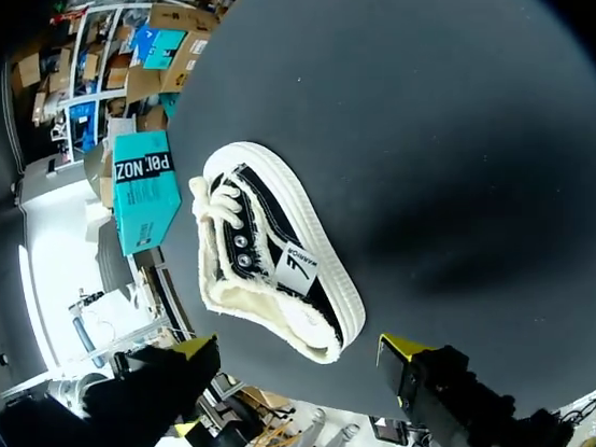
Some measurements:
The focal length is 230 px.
Query: For the teal shoebox and the shoe, which is farther from the camera?
Result: The teal shoebox
Query: Find the true width of the shoe.
Result: Around 0.140 metres
